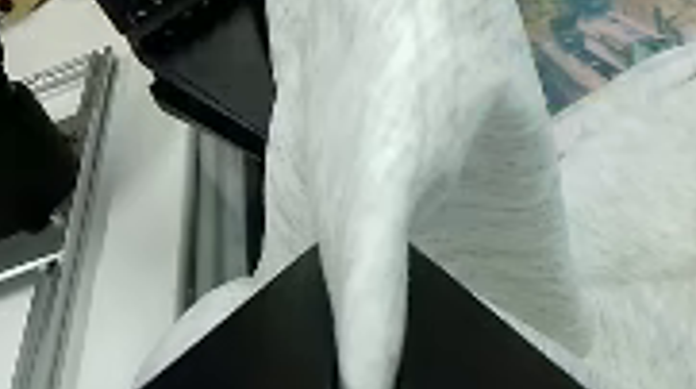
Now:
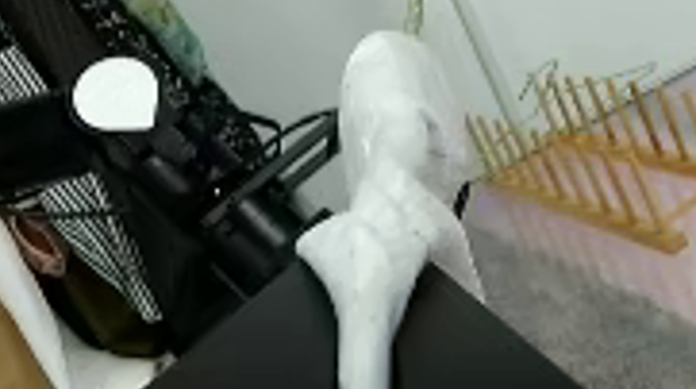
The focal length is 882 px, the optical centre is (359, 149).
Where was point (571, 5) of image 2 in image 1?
out of view
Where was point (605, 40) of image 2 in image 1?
out of view
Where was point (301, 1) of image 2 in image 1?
out of view
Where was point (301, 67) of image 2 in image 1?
out of view
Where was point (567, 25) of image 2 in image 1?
out of view
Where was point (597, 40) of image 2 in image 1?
out of view
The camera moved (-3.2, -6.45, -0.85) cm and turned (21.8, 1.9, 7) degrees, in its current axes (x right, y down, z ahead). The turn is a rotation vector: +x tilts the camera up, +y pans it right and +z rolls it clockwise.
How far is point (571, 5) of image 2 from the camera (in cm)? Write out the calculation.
In image 1: out of view, so can't triangulate
Depth ≈ 141.6 cm
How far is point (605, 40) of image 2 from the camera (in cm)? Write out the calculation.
In image 1: out of view, so can't triangulate
Depth ≈ 142.3 cm
